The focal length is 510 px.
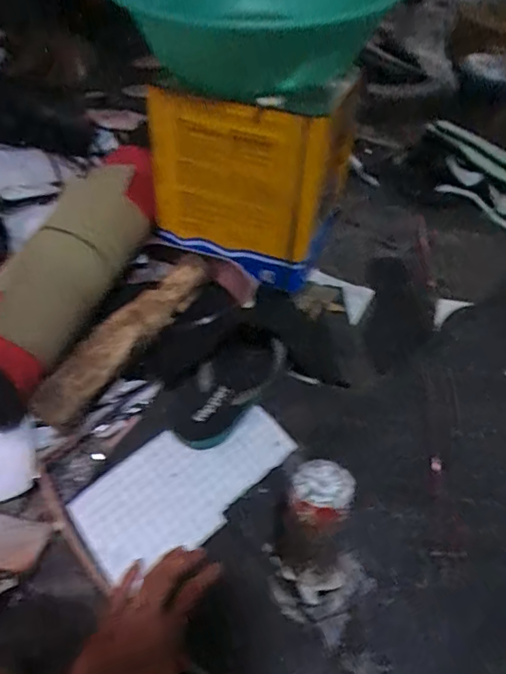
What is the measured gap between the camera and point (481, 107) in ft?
3.830

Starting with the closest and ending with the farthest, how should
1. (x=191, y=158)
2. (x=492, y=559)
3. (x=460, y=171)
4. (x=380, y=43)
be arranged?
(x=492, y=559) → (x=191, y=158) → (x=460, y=171) → (x=380, y=43)

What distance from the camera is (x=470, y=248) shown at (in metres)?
0.859

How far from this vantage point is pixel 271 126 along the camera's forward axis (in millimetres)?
584

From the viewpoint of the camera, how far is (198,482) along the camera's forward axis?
561 mm

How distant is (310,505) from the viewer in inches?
14.74

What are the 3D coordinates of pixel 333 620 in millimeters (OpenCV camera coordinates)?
(73, 259, 463)

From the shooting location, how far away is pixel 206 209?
2.275 ft

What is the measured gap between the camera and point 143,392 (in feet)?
2.102

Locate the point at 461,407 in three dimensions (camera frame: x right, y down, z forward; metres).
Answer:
(0.255, 0.086, 0.622)

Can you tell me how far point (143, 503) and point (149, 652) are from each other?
0.143 m

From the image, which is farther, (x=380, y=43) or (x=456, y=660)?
(x=380, y=43)

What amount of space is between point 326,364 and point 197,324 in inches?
7.05

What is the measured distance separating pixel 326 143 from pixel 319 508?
0.445 metres

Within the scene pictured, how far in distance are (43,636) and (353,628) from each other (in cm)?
28.1

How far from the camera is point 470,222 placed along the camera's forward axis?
0.904 m

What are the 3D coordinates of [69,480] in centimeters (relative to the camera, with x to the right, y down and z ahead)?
(-20.5, 16.1, 57.0)

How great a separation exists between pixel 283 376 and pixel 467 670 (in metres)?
0.342

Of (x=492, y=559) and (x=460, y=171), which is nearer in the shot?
(x=492, y=559)

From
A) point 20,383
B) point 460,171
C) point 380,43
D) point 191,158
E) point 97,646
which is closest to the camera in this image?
point 97,646

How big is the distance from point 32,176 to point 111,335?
1.328 ft

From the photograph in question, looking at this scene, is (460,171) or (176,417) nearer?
(176,417)

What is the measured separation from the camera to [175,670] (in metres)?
0.436
